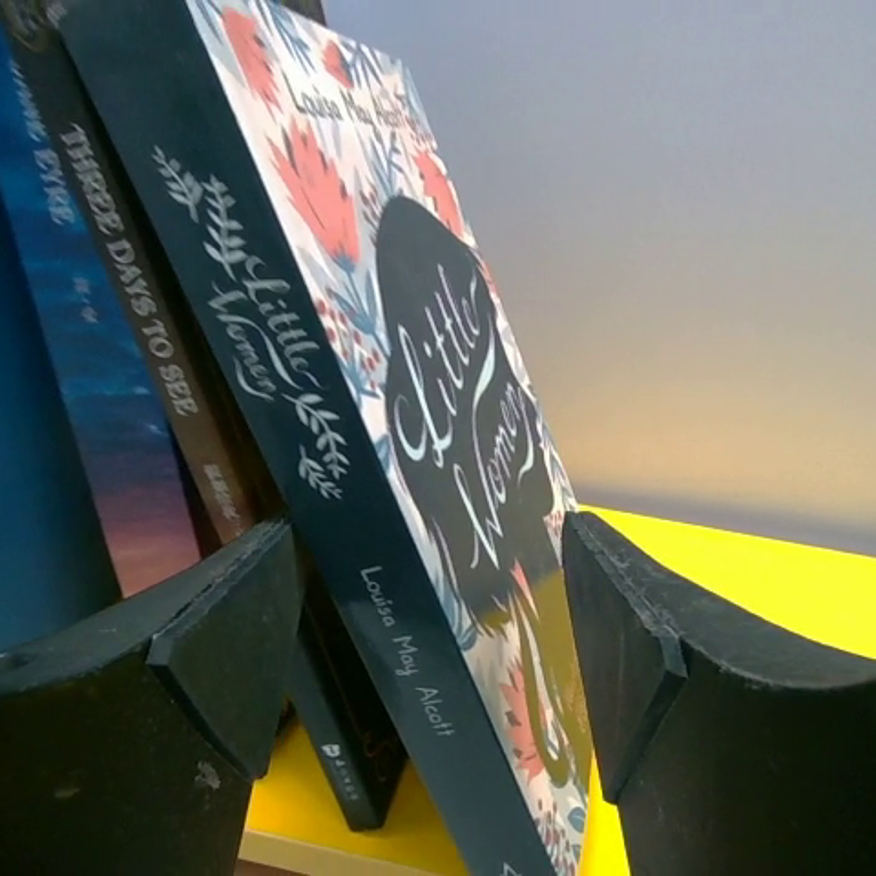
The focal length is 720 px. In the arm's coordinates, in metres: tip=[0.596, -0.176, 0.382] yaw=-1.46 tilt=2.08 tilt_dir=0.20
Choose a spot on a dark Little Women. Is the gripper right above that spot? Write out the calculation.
Dark Little Women: at (420, 365)
Spot straight below the gripper: (433, 526)
Gap right in the image ≈ -0.008 m
Gap up in the image ≈ 0.023 m
Image right, in the arm's axes = (cos(yaw), sin(yaw)) = (cos(-1.46), sin(-1.46)) = (0.111, -0.994)
Image up, in the arm's axes = (-sin(yaw), cos(yaw)) = (0.994, 0.111)
Move = gap right × image right + gap up × image up = -0.008 × (0.111, -0.994) + 0.023 × (0.994, 0.111) = (0.022, 0.011) m
Goal = tip + move = (0.596, -0.176) + (0.022, 0.011) = (0.618, -0.165) m
Distance to move = √(0.022² + 0.011²) = 0.025 m
Lined up (within 0.02 m)? 0.025 ≥ 0.02, so no
